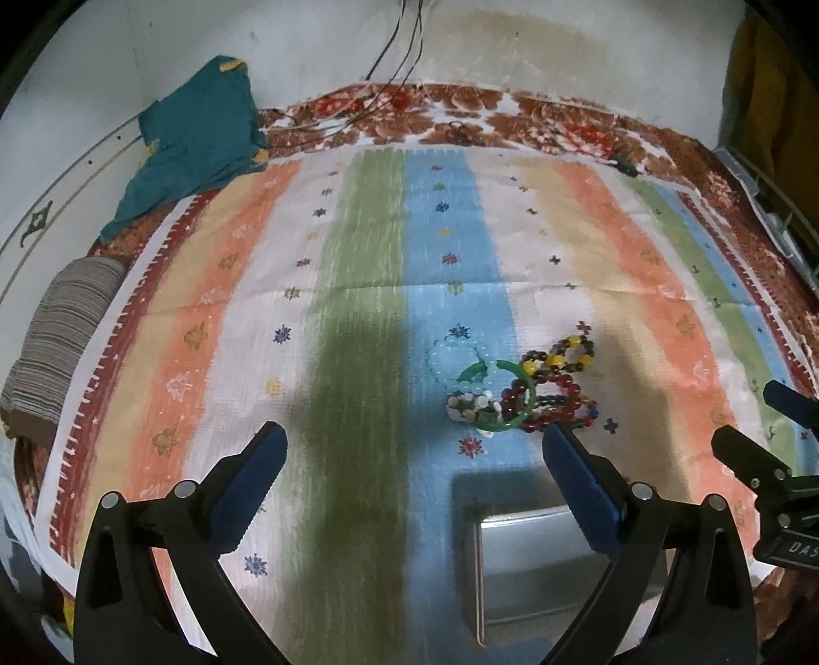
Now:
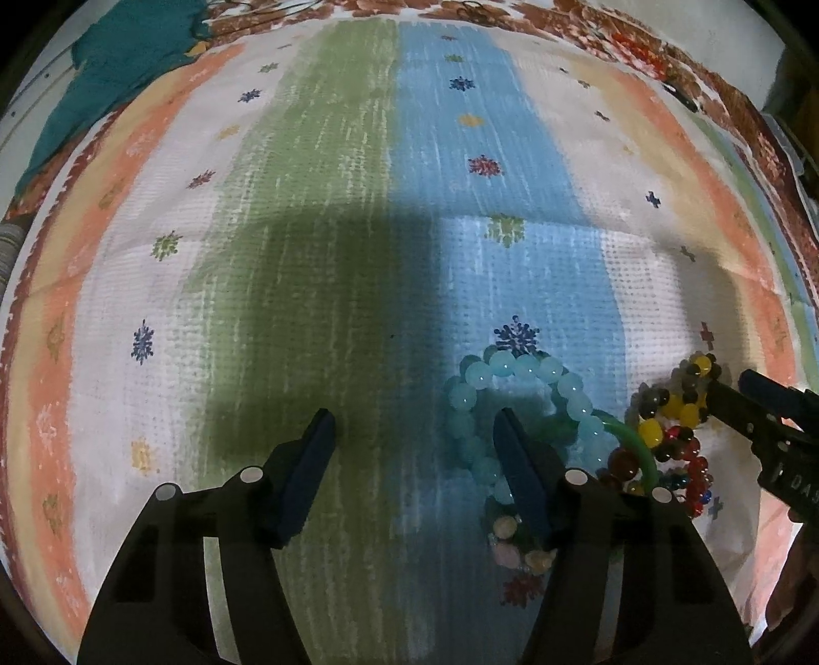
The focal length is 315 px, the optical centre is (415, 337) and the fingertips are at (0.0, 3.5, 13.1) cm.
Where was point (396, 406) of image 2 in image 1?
[405, 357]
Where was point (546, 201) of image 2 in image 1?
[479, 272]
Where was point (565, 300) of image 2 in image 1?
[484, 315]
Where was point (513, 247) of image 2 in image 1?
[458, 295]
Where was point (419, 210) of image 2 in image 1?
[416, 282]
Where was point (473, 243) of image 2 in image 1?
[440, 295]
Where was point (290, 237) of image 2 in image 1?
[359, 294]
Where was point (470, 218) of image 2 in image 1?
[438, 284]
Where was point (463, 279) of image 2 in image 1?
[435, 309]
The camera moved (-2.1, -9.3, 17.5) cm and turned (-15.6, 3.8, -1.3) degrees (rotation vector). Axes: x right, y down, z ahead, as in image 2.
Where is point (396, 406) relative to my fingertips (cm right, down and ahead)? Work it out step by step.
Match in image 1: (405, 357)
Lens distortion: small
Without the rotation = (405, 357) rotated by (15.6, -3.8, 1.3) degrees = (384, 270)
Disparity in y = 270 - 406 = -136 px
Pixels from centre = 270 - 337 = -67 px
Depth = (focal length · move down - pixels from centre · move ahead) / disparity = (315 · (-9.3) - (-67) · 17.5) / (-136) = (-2929.5 - (-1172.5)) / (-136) = -1757 / (-136) = 12.9 cm
Right of the camera = (x - centre x) · depth / focal length = (396 - 415) · 12.9 / 315 = -0.8 cm
Down from the camera = (y - centre y) · depth / focal length = (406 - 337) · 12.9 / 315 = 2.8 cm
Offset = (right, down, depth) - fingertips = (-0.8, 2.8, 12.9) - (0.0, 3.5, 13.1) = (-0.8, -0.7, -0.2) cm
Would closing now pinch that exact spot? yes
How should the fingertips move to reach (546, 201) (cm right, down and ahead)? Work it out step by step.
Match in image 1: (479, 272)
Lens distortion: too large to triangulate
Depth by eye ≈ 16.1 cm
Right of the camera ≈ 7.7 cm
Down from the camera ≈ -8.0 cm
Offset = (right, down, depth) - fingertips = (7.7, -8.0, 16.1) - (0.0, 3.5, 13.1) = (7.7, -11.5, 3.0) cm
Would closing now pinch that exact spot? no
